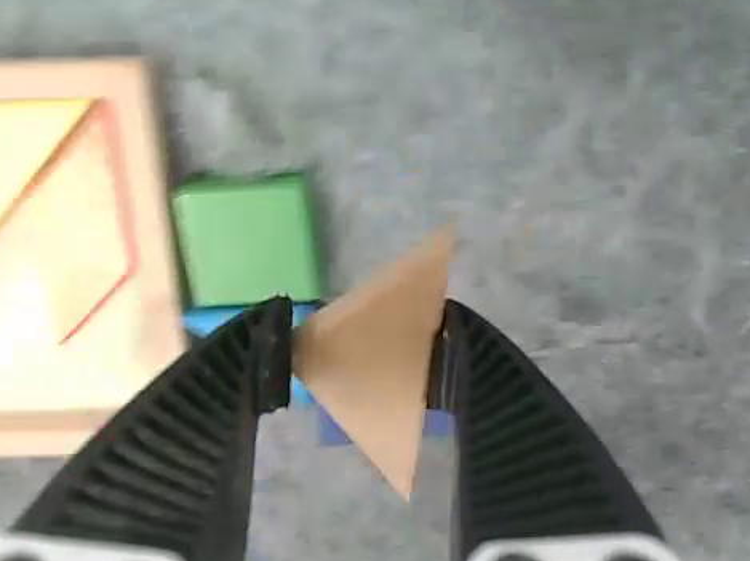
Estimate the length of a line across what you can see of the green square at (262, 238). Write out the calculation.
True size ≈ 3.9 cm
Endpoints: (178, 243), (315, 236)
Size in the image = √((315 - 178)² + (243 - 236)²) = 137 px
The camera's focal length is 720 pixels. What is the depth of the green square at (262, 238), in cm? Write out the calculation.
Depth = focal length × true size / size in the image = 720 × 3.9 / 137 = 20.5 cm
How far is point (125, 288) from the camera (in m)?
0.211
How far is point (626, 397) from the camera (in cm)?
22.7
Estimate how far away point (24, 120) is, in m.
0.194
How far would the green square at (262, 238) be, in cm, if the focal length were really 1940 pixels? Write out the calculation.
Depth = focal length × true size / size in the image = 1940 × 3.9 / 137 = 55.2 cm
